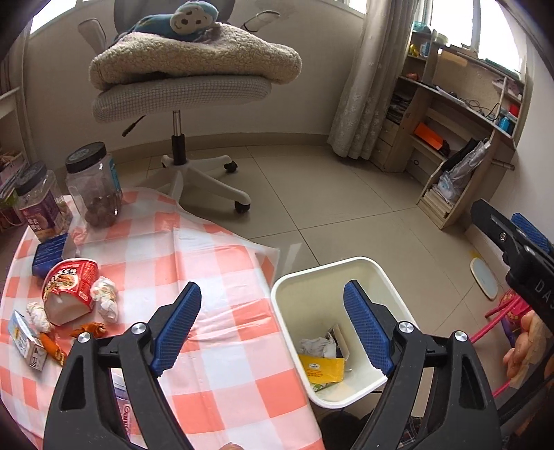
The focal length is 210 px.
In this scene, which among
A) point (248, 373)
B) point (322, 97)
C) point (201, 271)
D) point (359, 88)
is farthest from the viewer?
point (322, 97)

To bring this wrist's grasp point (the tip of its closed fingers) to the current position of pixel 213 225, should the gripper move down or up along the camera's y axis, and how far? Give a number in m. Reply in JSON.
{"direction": "up", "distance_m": 0.043}

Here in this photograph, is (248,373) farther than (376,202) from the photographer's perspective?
No

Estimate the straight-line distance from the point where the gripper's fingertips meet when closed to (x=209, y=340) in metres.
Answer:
0.183

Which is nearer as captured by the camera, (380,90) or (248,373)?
(248,373)

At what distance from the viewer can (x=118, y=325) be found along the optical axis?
0.751 feet

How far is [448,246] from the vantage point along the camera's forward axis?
34.90 inches

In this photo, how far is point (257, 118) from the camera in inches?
47.09

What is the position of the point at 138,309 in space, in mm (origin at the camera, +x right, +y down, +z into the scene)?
(-199, 120, 255)

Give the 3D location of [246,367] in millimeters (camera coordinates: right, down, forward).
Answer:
(-33, 176, 230)

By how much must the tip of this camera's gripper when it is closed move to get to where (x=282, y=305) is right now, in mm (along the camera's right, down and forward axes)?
(18, 105, 245)

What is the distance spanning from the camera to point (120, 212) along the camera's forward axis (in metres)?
0.382

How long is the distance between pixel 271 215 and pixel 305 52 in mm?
1030

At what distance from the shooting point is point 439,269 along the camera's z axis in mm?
762

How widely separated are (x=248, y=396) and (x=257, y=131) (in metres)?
1.345

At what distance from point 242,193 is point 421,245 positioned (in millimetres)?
872

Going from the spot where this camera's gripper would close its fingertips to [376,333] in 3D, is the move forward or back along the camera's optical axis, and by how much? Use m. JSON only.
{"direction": "back", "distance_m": 0.059}

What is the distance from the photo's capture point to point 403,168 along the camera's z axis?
55.85 inches

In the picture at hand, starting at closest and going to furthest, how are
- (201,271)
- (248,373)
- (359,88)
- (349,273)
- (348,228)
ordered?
(248,373), (201,271), (349,273), (348,228), (359,88)

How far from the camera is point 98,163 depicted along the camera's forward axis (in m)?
0.279

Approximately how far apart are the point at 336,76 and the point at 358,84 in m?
0.245

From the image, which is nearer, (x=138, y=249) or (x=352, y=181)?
(x=138, y=249)

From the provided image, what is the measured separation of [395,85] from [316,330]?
144.7 centimetres

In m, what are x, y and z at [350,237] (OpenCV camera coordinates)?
(0.316, 0.033, 0.826)

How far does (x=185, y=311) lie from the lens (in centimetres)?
9.0

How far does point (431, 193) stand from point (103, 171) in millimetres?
1465

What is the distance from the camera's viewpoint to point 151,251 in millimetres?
331
